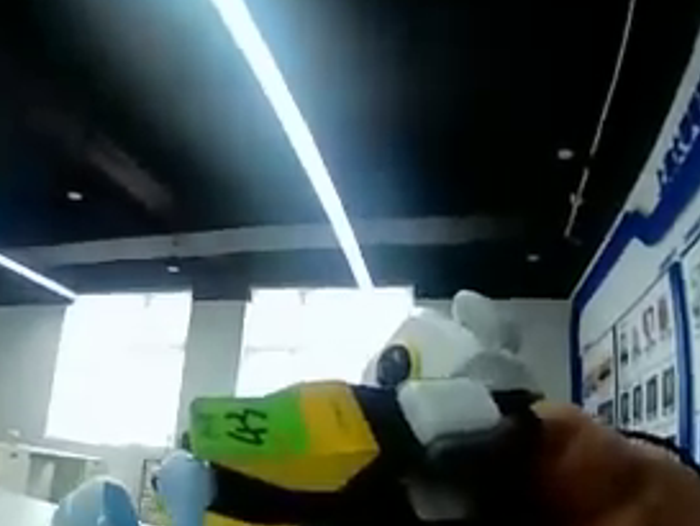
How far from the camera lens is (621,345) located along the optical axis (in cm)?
329.4

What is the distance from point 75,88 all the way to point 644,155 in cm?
316.8

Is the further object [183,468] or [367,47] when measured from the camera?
[367,47]

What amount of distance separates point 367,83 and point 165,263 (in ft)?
10.384

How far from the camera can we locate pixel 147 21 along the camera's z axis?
2.192 metres

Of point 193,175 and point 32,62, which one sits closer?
point 32,62

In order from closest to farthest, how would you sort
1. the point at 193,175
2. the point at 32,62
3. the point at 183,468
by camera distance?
the point at 183,468, the point at 32,62, the point at 193,175

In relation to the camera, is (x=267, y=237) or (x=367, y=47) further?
(x=267, y=237)

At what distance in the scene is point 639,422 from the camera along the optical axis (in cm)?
283.4

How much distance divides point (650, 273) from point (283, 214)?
2.727m

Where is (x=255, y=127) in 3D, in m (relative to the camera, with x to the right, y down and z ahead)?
(-0.530, -0.810, 3.110)

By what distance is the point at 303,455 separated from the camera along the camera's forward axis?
0.420ft

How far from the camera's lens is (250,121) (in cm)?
304.6

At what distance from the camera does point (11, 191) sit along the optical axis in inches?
138.00

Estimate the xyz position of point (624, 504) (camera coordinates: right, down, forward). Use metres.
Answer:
(0.122, 0.091, 0.190)

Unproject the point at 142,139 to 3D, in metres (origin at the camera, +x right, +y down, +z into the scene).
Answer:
(-1.242, -0.788, 3.112)

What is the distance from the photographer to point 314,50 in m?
2.503

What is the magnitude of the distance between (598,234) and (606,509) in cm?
404.1

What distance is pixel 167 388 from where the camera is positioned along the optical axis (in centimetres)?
513.7

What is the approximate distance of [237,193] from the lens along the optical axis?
388.8cm

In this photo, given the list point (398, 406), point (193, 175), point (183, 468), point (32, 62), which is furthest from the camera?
point (193, 175)

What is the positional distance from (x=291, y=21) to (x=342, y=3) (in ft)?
0.854

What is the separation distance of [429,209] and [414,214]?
0.539 ft
